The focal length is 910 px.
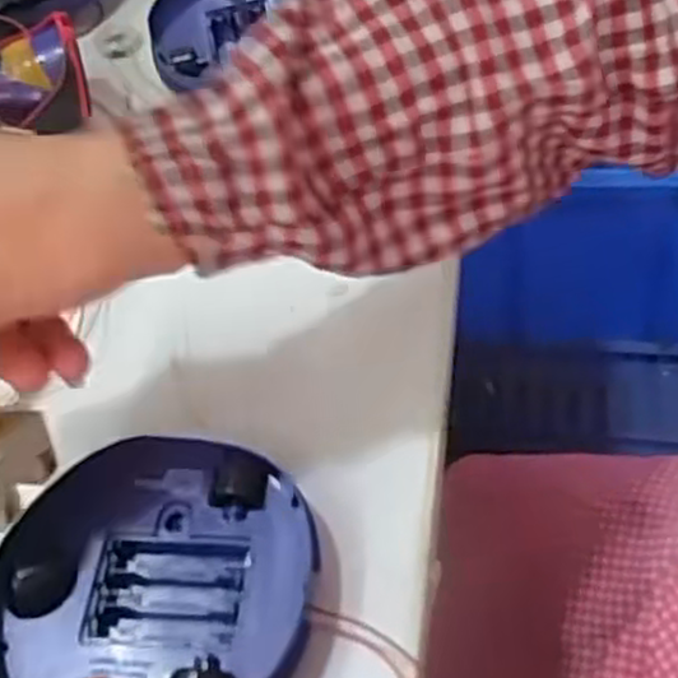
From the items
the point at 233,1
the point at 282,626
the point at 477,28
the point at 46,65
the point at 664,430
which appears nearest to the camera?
the point at 477,28

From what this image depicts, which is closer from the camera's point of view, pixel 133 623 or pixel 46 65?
pixel 133 623

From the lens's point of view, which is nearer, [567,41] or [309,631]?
[567,41]

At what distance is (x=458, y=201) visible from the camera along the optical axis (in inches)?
12.82

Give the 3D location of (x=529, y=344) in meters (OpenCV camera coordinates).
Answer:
(0.169, 0.005, 0.806)

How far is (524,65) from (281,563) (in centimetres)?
19.7

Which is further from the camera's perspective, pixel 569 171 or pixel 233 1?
pixel 233 1

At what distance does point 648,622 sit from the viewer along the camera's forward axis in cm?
48.2

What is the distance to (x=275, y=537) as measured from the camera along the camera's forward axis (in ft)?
1.156

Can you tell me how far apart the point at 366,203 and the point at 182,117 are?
70 mm

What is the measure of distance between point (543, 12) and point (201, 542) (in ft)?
0.745

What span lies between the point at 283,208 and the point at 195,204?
0.027 metres

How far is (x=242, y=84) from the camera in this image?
279 mm

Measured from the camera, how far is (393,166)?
1.010 feet

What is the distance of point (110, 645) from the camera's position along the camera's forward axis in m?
0.340

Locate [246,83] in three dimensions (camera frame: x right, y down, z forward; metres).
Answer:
(-0.029, -0.079, 0.278)

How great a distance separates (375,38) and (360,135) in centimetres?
3.2

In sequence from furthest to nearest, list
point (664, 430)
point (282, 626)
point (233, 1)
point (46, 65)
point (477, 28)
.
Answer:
point (664, 430), point (233, 1), point (46, 65), point (282, 626), point (477, 28)

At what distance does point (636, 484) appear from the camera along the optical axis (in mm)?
543

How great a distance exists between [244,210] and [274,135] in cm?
2.8

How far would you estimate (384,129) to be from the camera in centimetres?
29.5

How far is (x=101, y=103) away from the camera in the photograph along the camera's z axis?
52.6cm

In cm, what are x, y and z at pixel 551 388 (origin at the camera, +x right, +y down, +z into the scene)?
(18.7, 4.2, 80.0)
